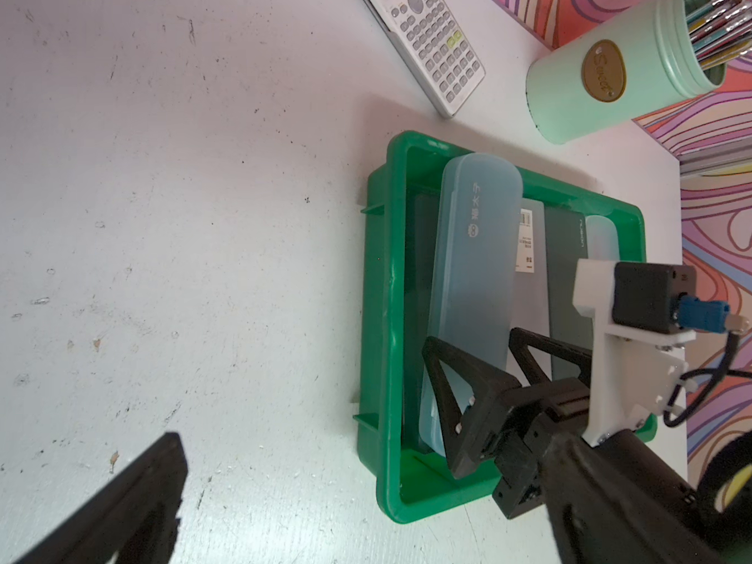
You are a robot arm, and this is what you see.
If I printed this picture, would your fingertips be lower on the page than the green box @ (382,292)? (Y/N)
Y.
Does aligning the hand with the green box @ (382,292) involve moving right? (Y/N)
Y
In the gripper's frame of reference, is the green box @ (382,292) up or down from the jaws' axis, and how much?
5.6 centimeters down.
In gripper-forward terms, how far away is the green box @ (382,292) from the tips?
15.3 centimeters forward.
